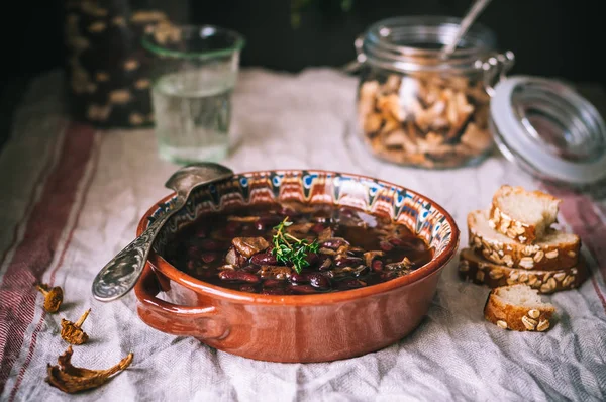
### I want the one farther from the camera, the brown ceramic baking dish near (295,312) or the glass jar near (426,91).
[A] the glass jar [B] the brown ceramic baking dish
A

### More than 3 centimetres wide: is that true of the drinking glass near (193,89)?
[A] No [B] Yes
B

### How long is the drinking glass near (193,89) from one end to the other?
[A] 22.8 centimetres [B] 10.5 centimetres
B

